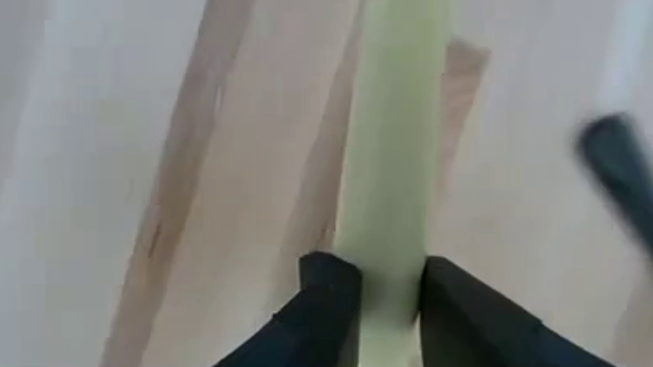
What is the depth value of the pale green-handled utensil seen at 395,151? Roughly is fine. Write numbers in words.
nine centimetres
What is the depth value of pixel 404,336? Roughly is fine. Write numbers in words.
ten centimetres
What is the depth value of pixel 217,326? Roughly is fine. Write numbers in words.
eighteen centimetres
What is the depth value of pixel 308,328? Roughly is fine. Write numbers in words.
seven centimetres
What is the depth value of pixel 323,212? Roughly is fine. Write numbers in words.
seventeen centimetres
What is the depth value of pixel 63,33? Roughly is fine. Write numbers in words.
seventeen centimetres
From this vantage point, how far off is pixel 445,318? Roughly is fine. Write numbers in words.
eight centimetres
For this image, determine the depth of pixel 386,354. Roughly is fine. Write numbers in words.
ten centimetres
